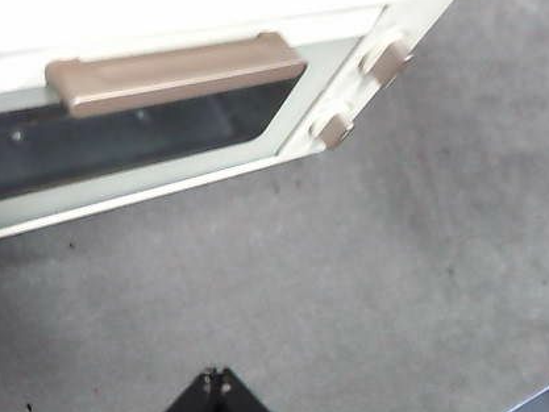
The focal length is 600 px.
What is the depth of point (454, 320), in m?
0.536
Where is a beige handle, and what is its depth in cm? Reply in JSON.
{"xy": [94, 88], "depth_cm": 26.6}
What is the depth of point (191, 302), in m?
0.457
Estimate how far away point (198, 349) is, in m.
0.441
